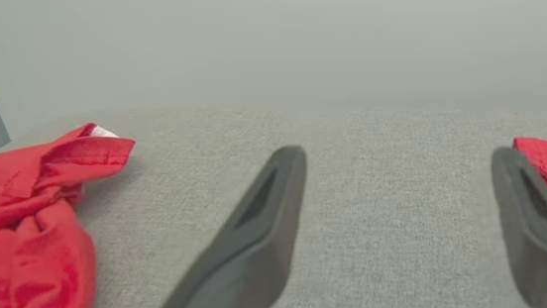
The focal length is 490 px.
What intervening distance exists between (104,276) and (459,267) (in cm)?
19.3

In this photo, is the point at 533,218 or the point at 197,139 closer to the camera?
the point at 533,218

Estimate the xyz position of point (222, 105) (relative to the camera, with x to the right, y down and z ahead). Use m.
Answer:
(-0.079, -0.080, 0.844)

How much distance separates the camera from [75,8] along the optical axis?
82.9 centimetres

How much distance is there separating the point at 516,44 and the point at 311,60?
0.313 m

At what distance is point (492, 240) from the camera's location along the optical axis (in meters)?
0.263

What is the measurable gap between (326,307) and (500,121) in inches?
9.38

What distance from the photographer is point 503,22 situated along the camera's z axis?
2.073ft

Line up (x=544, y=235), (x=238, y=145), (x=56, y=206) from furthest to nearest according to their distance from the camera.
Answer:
(x=238, y=145) > (x=56, y=206) > (x=544, y=235)

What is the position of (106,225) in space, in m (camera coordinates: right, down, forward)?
(-0.100, 0.044, 0.342)

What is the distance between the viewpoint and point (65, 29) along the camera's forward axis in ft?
2.813

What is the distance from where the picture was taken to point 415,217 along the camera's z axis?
0.957 feet

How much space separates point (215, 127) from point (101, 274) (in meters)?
0.176

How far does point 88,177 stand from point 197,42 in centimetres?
49.6

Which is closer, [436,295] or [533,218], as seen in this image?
[533,218]

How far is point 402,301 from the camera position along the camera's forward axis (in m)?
0.241

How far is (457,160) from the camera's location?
0.341 meters

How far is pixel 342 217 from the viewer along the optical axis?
304 millimetres

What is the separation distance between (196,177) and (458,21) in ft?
1.531

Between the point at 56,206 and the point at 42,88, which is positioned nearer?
the point at 56,206

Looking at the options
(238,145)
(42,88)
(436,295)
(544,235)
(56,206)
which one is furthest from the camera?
(42,88)

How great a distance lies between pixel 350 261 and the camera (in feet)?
0.892

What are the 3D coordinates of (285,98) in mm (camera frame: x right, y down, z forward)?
(21, -90, 808)
